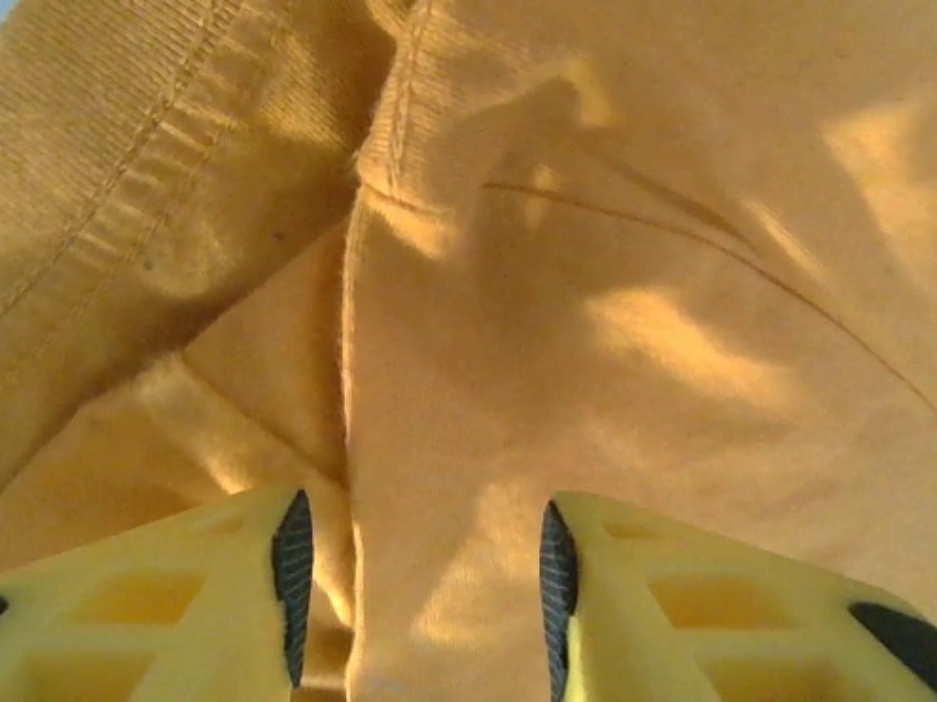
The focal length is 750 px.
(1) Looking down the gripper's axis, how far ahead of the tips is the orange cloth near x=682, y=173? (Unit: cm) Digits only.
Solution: 2.7
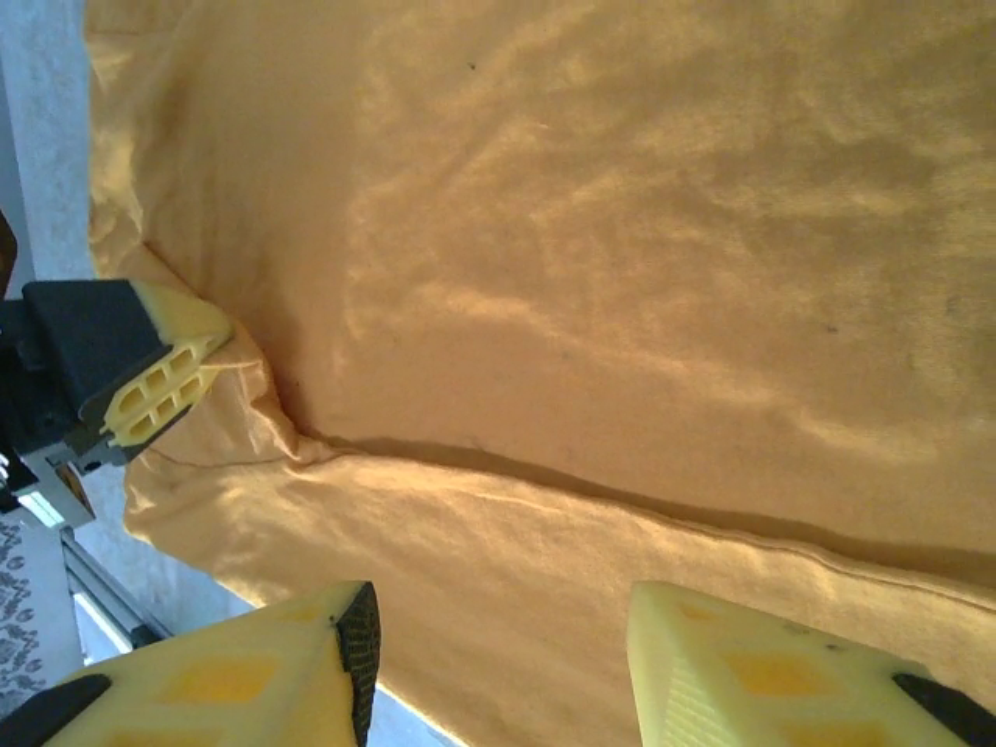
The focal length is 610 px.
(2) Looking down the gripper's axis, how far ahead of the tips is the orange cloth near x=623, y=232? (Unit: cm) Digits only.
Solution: 9.8
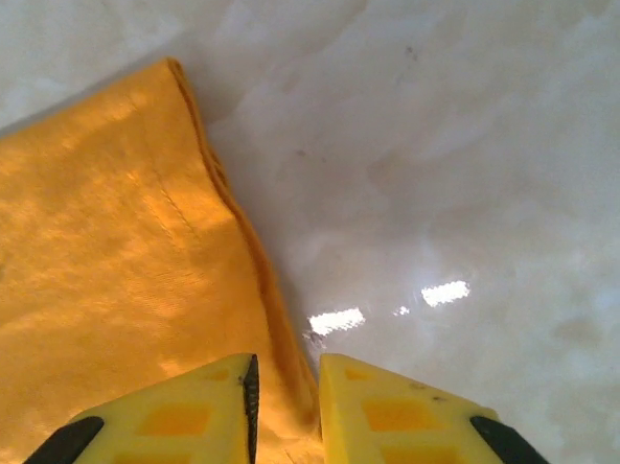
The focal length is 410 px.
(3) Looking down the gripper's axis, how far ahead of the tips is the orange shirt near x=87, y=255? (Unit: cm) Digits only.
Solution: 4.0
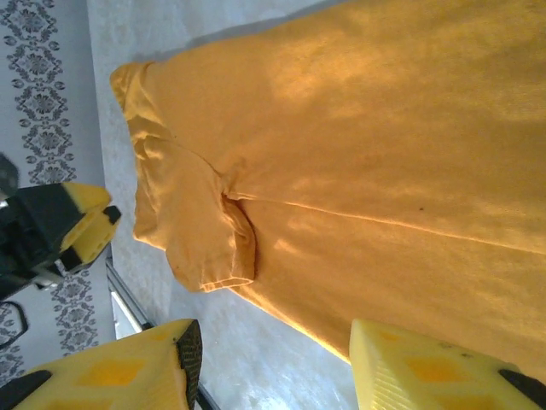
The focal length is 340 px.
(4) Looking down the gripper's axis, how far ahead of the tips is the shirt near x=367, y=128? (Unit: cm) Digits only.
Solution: 10.4
